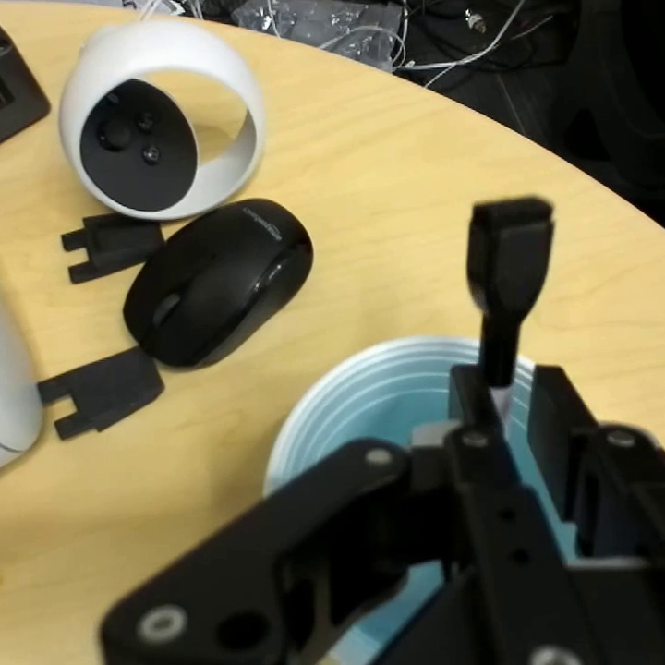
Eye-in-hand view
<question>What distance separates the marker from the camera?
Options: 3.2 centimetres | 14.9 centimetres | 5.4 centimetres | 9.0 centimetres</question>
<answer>14.9 centimetres</answer>
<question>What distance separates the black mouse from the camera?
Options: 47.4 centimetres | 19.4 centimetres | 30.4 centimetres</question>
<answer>30.4 centimetres</answer>
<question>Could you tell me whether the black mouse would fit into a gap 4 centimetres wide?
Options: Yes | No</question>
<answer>No</answer>
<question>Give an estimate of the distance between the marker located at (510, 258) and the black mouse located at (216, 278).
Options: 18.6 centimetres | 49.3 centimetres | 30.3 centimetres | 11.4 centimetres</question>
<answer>18.6 centimetres</answer>
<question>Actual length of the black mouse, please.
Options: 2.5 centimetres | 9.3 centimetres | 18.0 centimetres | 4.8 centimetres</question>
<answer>9.3 centimetres</answer>
